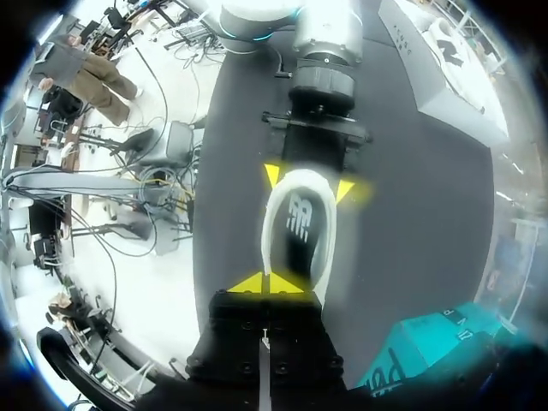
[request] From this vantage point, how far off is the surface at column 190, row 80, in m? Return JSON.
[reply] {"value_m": 1.146}
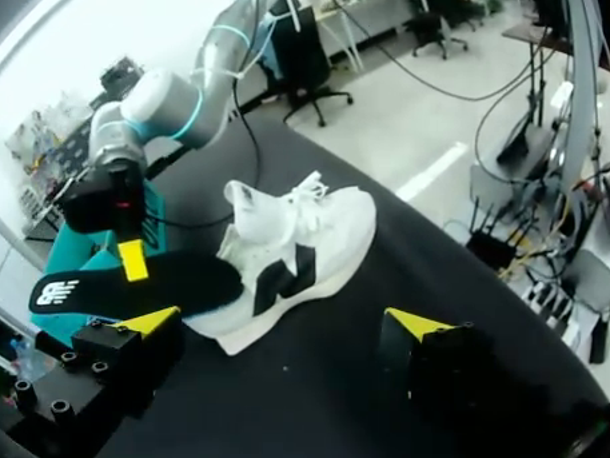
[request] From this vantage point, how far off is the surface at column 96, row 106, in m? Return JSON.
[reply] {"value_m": 2.002}
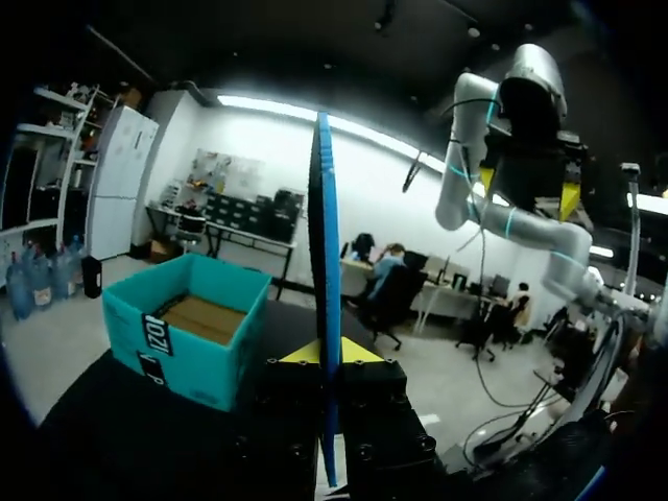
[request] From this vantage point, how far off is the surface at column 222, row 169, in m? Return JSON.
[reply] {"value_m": 2.863}
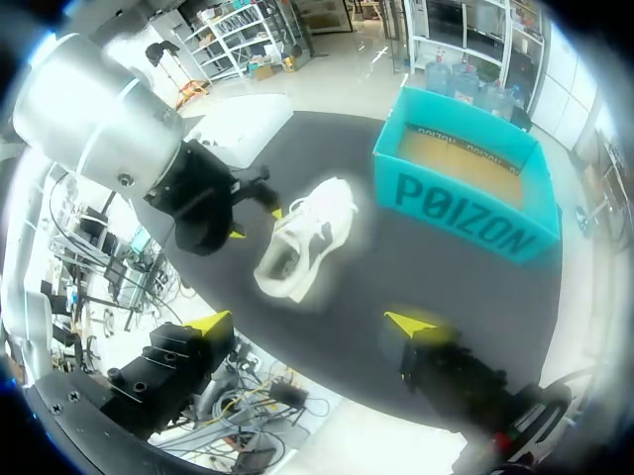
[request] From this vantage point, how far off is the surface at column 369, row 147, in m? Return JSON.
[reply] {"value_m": 0.521}
